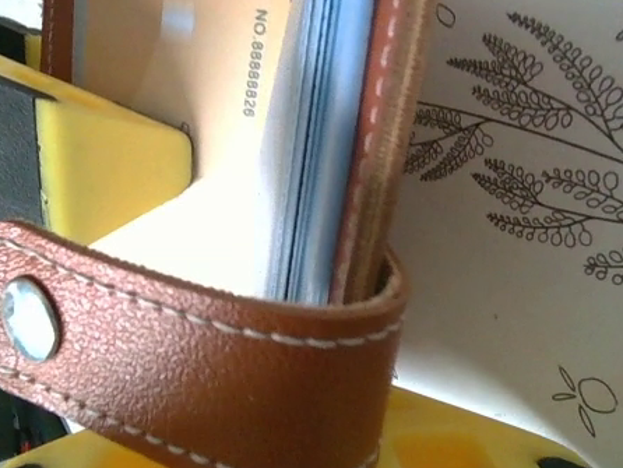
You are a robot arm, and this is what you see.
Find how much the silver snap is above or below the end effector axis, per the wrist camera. Target offset 3.4 centimetres up.
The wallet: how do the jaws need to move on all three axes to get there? Go 0.4 centimetres to the left, 3.3 centimetres up and 3.1 centimetres back.
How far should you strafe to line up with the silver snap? It's 2.9 centimetres to the left.
